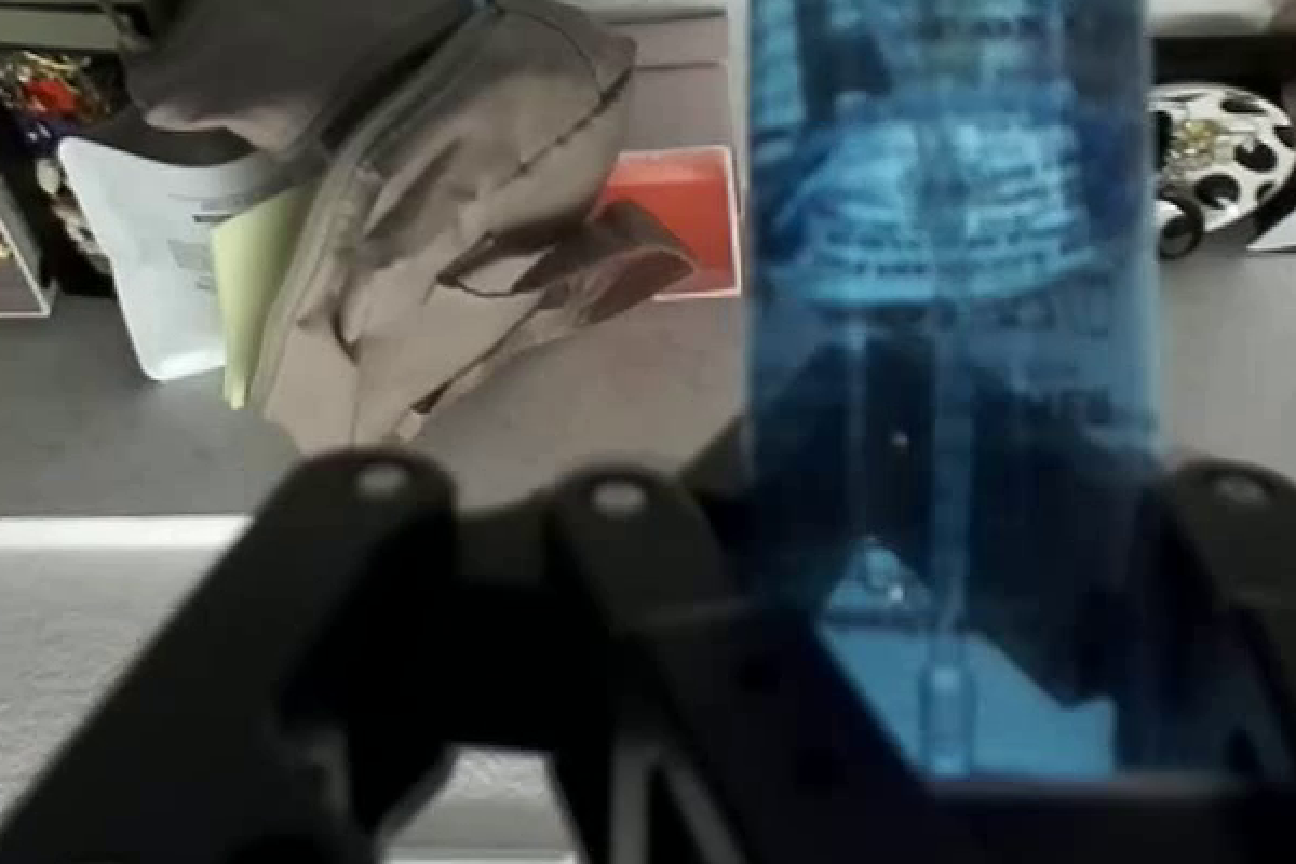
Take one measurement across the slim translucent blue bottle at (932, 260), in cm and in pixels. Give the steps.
Physical size ≈ 3.4 cm
Opposite edges: (748, 278), (1154, 240)
Size in the image = √((1154 − 748)² + (278 − 240)²) = 408 px
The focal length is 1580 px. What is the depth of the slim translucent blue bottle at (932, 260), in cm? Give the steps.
Distance = focal length × physical size / size in the image = 1580 × 3.4 / 408 = 13.2 cm
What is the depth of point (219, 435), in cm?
61.9
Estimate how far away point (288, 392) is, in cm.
50.4
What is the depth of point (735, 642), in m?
0.101
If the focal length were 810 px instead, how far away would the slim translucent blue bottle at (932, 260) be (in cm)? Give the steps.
Distance = focal length × physical size / size in the image = 810 × 3.4 / 408 = 6.8 cm
